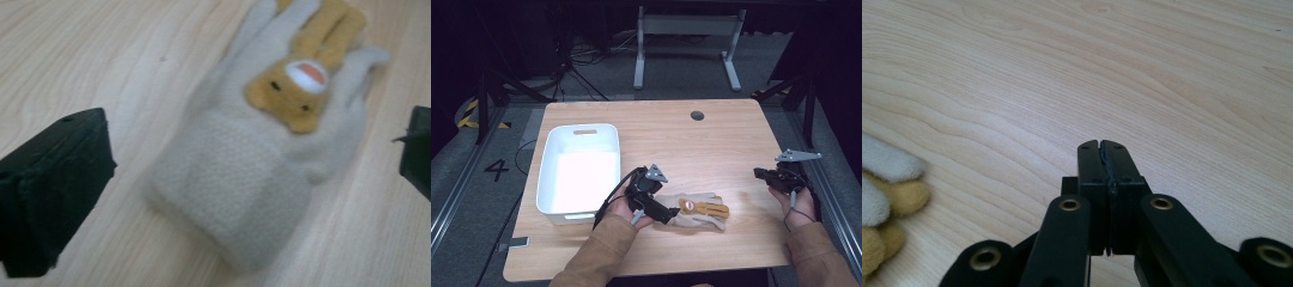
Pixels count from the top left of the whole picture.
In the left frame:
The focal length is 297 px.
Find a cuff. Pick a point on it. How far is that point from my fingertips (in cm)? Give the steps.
Where the fingertips would meet: pixel (262, 140), depth ≈ 11.2 cm
Cuff: pixel (246, 185), depth ≈ 14.1 cm
Ahead = object depth − fingertip depth = 14.1 − 11.2 = 2.9 cm
Right of the fingertips ≈ -0.5 cm
Down from the fingertips ≈ 2.3 cm
Distance = √(ahead² + right² + down²) = √(2.9² + (-0.5)² + 2.3²) = 3.7 cm
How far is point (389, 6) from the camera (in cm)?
26.4
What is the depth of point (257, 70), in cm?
16.6
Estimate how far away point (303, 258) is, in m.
0.164
